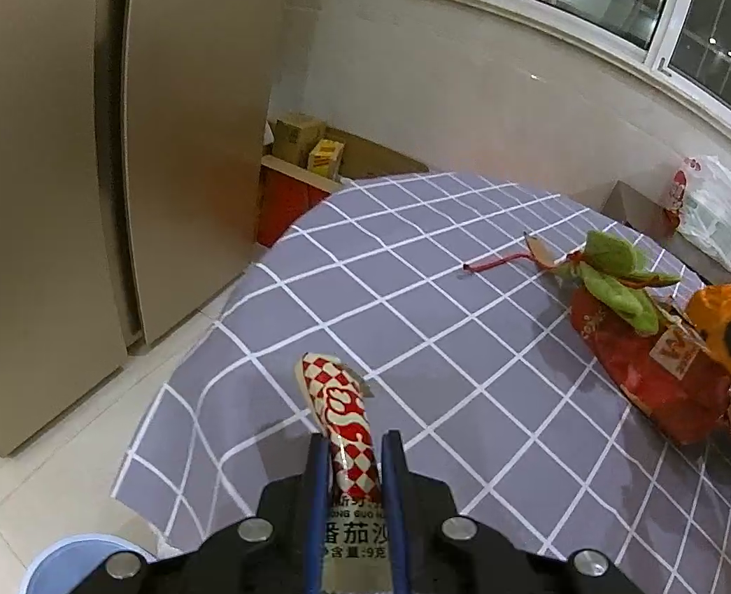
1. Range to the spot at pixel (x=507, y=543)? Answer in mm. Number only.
69
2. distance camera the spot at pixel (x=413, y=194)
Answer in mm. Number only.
331
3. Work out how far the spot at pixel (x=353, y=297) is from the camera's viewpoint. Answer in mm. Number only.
216
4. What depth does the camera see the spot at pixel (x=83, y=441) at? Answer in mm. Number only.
758
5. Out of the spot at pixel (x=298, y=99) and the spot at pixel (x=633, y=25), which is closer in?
spot at pixel (x=633, y=25)
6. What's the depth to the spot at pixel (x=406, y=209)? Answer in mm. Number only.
307
